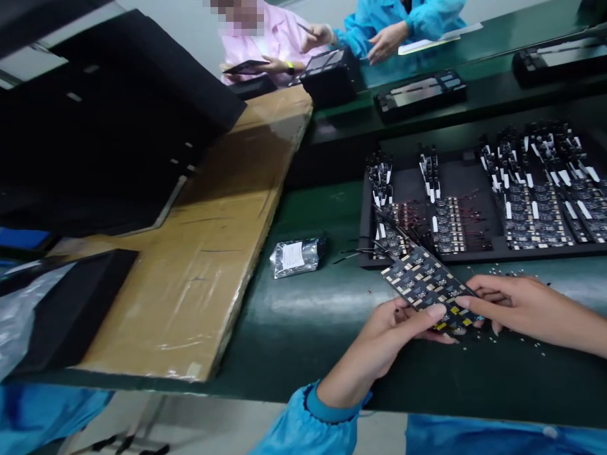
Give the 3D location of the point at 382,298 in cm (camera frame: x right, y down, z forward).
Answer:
(12.0, 15.2, 33.7)

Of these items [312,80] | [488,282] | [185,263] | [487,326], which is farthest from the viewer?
[312,80]

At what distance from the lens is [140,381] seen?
522 millimetres

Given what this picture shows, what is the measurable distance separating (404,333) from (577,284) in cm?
24.0

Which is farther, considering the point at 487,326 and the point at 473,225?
the point at 473,225

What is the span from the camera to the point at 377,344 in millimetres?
230

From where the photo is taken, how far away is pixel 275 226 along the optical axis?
1.891 feet

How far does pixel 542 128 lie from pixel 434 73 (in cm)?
48.4

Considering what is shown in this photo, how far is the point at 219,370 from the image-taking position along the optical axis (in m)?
0.45

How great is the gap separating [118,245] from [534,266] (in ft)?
3.15

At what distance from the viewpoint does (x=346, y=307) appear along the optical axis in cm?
36.3

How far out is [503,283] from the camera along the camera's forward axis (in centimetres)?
17.6

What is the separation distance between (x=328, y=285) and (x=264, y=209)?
0.30 metres

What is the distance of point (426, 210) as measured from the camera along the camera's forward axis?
0.34 metres

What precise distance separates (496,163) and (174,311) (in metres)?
0.72

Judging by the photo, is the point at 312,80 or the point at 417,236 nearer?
the point at 417,236

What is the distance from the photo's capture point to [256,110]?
101.9 cm

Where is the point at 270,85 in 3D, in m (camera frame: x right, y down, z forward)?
(-0.127, -0.808, 1.058)

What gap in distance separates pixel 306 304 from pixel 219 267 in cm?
23.9

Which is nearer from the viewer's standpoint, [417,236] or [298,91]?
[417,236]

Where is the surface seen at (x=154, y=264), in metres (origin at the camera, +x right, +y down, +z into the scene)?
(-0.322, 0.117, 0.710)

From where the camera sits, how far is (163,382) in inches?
19.38

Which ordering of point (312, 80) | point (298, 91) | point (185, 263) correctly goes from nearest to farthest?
1. point (185, 263)
2. point (312, 80)
3. point (298, 91)
